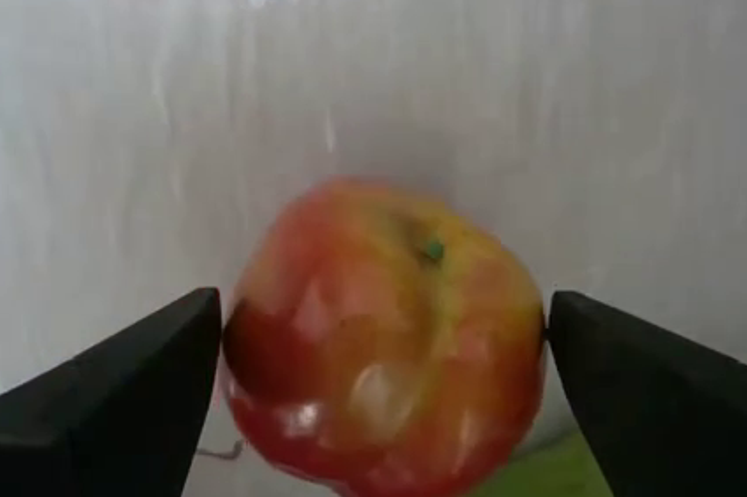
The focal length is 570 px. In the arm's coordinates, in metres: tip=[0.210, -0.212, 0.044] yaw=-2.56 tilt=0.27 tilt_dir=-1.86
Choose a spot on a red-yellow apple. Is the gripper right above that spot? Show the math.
Red-yellow apple: pixel (296, 352)
Spot straight below the gripper: (389, 313)
Offset right in the picture ≈ -0.020 m
Offset up in the picture ≈ -0.001 m
Picture right, in the arm's axes = (cos(yaw), sin(yaw)) = (cos(-2.56), sin(-2.56)) = (-0.836, -0.549)
Picture up, in the arm's axes = (-sin(yaw), cos(yaw)) = (0.549, -0.836)
Move = offset right × picture right + offset up × picture up = -0.020 × (-0.836, -0.549) + (-0.001) × (0.549, -0.836) = (0.016, 0.012) m
Goal = tip + move = (0.210, -0.212) + (0.016, 0.012) = (0.226, -0.200) m
Distance to move = √(0.016² + 0.012²) = 0.02000 m
Lined up (within 0.02 m)? 0.02000 ≥ 0.02, so no
